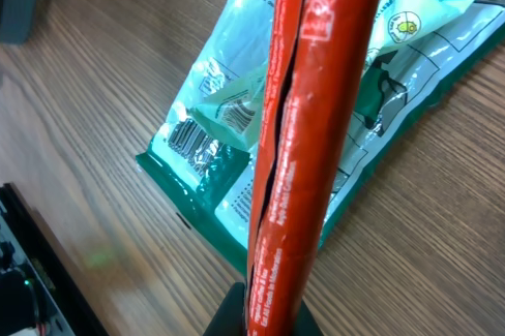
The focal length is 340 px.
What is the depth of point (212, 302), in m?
0.25
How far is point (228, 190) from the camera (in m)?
0.21
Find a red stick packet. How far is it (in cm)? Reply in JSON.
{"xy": [324, 18], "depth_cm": 4.8}
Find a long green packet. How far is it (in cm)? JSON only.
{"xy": [200, 170], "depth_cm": 22.2}
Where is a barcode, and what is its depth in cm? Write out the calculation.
Location: (190, 142)
Edge pixels: (174, 129), (212, 160)
Size in the image = sqrt((212 - 174)^2 + (160 - 129)^2) = 49 px
True size ≈ 3.4 cm
Depth = focal length * true size / size in the image = 340 * 3.4 / 49 = 23.6 cm
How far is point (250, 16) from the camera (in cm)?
18.7
